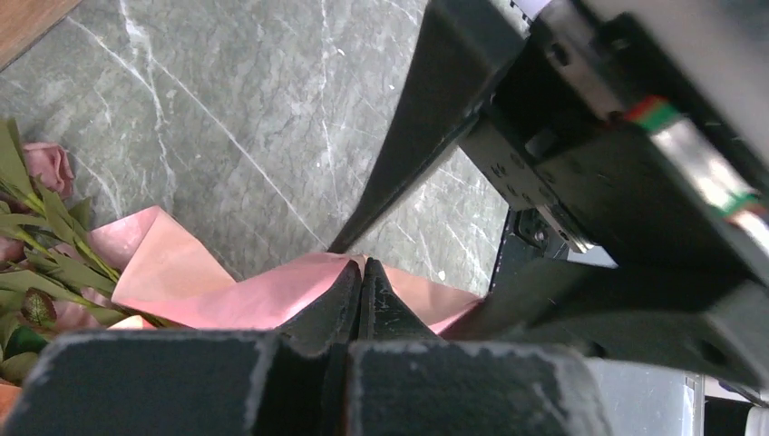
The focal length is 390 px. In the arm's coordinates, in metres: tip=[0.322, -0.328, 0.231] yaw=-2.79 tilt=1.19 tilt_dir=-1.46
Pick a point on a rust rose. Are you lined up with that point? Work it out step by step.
Rust rose: at (46, 161)
Spot straight below the gripper: (249, 291)
Error right in the image ≈ -0.139 m
Error up in the image ≈ 0.074 m
Image right, in the arm's axes = (cos(yaw), sin(yaw)) = (cos(-2.79), sin(-2.79)) = (-0.939, -0.344)
Image up, in the arm's axes = (-sin(yaw), cos(yaw)) = (0.344, -0.939)
Move = error right × image right + error up × image up = -0.139 × (-0.939, -0.344) + 0.074 × (0.344, -0.939) = (0.156, -0.022) m
Target = tip + move = (0.322, -0.328) + (0.156, -0.022) = (0.478, -0.350) m
Length of the move = √(0.156² + (-0.022)²) = 0.158 m
Lined up (within 0.02 m)? 0.158 ≥ 0.02, so no
